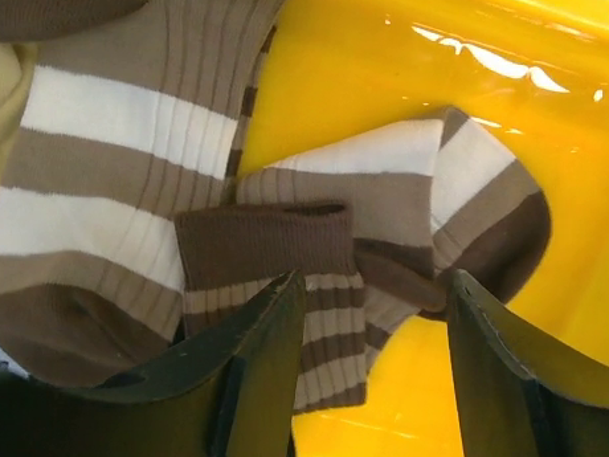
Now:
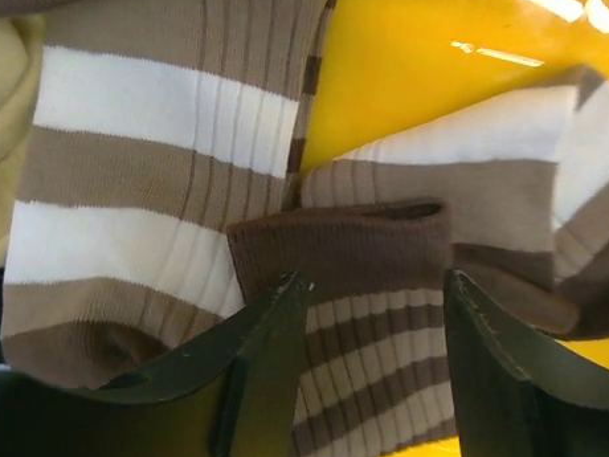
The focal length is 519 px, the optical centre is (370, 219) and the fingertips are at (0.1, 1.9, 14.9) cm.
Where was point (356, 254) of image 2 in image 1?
[277, 242]
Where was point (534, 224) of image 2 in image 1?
[416, 224]
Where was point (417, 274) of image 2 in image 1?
[326, 261]
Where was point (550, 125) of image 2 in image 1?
[425, 148]
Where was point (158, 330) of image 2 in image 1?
[113, 295]
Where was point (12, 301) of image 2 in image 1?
out of view
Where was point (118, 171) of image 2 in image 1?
[88, 167]
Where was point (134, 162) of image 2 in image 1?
[102, 160]
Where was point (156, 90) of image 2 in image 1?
[124, 106]
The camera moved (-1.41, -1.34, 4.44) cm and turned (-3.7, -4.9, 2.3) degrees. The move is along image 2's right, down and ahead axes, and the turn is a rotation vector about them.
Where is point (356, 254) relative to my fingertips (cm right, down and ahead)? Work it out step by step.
Same point in image 1: (277, 242)
Lens distortion: small
Corrected for the turn = (277, 242) rotated by (3.7, 4.9, -2.3) degrees = (323, 211)
Shift in y = 211 - 254 = -43 px
Pixels from centre = 211 - 219 = -8 px
Depth = (focal length * move down - pixels from centre * move ahead) / shift = (519 * (-1.34) - (-8) * 4.44) / (-43) = (-695.46 - (-35.52)) / (-43) = -659.94 / (-43) = 15.3 cm
Right of the camera = (x - centre x) * depth / focal length = (356 - 370) * 15.3 / 519 = -0.4 cm
Down from the camera = (y - centre y) * depth / focal length = (254 - 219) * 15.3 / 519 = 1.0 cm
From the fingertips = (right, down, depth) - fingertips = (-0.4, 1.0, 15.3) - (0.1, 1.9, 14.9) = (-0.5, -0.9, 0.4) cm
Between the fingers? maybe
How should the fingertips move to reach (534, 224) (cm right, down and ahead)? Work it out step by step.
Same point in image 1: (416, 224)
Lens distortion: small
Corrected for the turn = (416, 224) rotated by (3.7, 4.9, -2.3) degrees = (461, 188)
Shift in x = 461 - 534 = -73 px
Pixels from centre = 461 - 370 = 91 px
Depth = (focal length * move right - pixels from centre * move ahead) / shift = (519 * (-1.41) - 91 * 4.44) / (-73) = (-731.79 - 404.04) / (-73) = -1135.83 / (-73) = 15.6 cm
Right of the camera = (x - centre x) * depth / focal length = (534 - 370) * 15.6 / 519 = 4.9 cm
Down from the camera = (y - centre y) * depth / focal length = (224 - 219) * 15.6 / 519 = 0.2 cm
From the fingertips = (right, down, depth) - fingertips = (4.9, 0.2, 15.6) - (0.1, 1.9, 14.9) = (4.8, -1.7, 0.7) cm
Between the fingers? no
